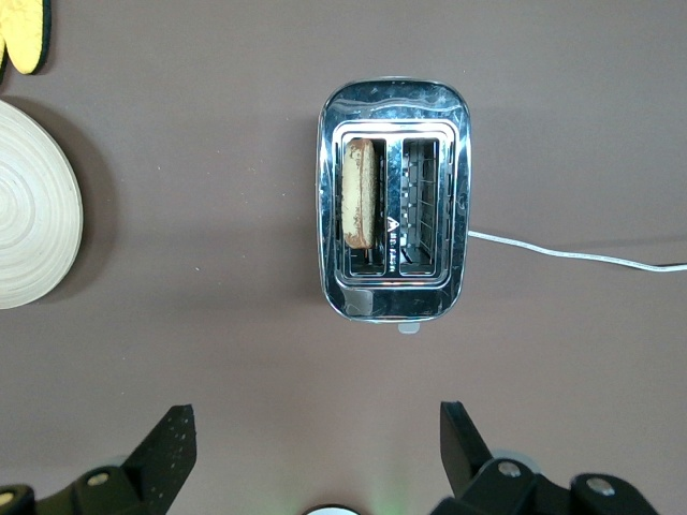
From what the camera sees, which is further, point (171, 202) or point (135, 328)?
point (135, 328)

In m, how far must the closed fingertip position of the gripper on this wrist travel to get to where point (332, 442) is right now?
0.567

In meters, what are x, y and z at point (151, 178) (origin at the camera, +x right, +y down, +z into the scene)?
(-0.280, -0.116, 0.596)

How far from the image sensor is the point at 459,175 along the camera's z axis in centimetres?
41.2

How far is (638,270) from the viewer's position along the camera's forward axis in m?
0.612

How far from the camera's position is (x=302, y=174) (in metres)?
0.591

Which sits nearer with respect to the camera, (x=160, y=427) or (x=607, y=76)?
(x=160, y=427)

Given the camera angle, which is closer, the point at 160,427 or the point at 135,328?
the point at 160,427

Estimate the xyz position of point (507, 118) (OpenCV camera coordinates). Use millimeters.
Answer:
(223, -195, 571)

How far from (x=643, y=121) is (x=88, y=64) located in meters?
0.769

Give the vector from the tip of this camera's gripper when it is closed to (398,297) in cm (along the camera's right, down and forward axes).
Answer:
(6.6, -1.9, 27.5)

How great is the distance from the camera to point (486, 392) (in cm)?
65.6

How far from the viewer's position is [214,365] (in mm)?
652

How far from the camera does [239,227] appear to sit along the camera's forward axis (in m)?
0.608

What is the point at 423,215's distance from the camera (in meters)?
0.517

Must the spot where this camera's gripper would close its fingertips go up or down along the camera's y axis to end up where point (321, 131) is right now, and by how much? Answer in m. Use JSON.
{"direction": "up", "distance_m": 0.186}

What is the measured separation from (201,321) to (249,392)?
0.137 metres

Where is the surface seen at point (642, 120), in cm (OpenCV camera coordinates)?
(41.0, -19.2, 56.9)

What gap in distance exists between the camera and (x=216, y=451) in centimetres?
68.3

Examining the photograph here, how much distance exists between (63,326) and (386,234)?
1.784 ft

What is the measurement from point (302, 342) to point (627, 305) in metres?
0.498

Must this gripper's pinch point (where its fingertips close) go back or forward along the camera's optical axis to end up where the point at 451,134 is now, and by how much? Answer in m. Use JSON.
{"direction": "forward", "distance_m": 0.240}

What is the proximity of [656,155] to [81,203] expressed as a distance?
820mm

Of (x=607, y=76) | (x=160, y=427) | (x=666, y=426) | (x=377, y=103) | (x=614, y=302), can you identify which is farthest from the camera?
(x=666, y=426)

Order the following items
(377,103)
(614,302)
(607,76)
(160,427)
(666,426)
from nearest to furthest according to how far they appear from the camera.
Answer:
1. (160,427)
2. (377,103)
3. (607,76)
4. (614,302)
5. (666,426)

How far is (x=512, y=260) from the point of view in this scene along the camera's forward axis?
24.06 inches

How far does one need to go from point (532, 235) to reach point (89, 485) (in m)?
0.611
